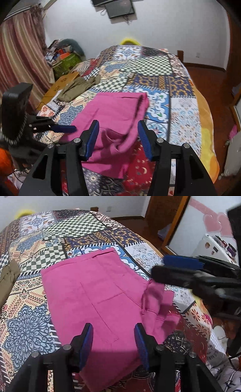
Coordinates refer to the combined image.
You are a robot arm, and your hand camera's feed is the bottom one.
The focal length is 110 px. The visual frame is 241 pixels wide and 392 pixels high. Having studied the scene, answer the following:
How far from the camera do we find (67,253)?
277 millimetres

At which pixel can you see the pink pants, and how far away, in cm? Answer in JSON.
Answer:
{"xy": [95, 297], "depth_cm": 15.8}

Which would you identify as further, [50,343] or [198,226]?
[198,226]

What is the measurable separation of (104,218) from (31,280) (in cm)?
45.6

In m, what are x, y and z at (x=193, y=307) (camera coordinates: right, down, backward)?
(0.205, 0.036, -0.268)

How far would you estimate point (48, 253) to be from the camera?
0.27 meters

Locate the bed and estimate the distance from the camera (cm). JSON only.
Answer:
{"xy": [28, 326], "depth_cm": 14.0}

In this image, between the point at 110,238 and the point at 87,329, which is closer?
the point at 87,329

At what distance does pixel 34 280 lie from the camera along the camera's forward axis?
213 millimetres

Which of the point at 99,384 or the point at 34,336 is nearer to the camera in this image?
the point at 99,384

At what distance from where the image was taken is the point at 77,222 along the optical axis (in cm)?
42.7

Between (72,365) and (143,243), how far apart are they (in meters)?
0.41

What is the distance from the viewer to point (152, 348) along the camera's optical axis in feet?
0.24

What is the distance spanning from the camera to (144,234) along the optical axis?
1.62 meters

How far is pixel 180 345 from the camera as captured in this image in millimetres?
147

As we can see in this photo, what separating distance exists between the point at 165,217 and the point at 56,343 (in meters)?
2.27

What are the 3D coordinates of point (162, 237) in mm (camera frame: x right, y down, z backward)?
(672, -884, -1523)

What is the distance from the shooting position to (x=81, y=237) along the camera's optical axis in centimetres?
38.4

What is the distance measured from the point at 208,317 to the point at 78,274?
0.39 metres
